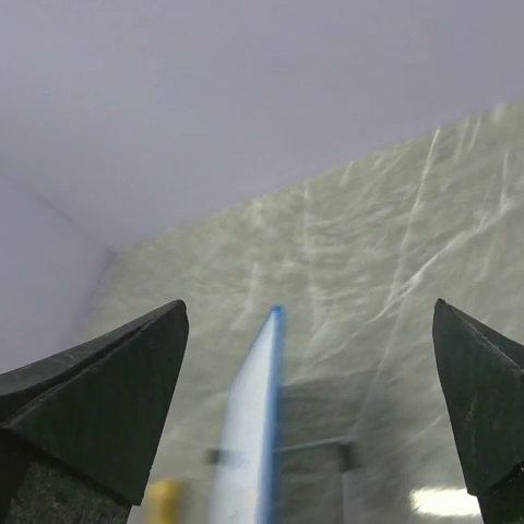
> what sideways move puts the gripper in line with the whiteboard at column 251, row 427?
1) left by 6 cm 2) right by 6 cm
1)
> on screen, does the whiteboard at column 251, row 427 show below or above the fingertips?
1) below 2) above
1)
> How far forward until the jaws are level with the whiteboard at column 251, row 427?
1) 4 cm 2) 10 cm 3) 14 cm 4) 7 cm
1)
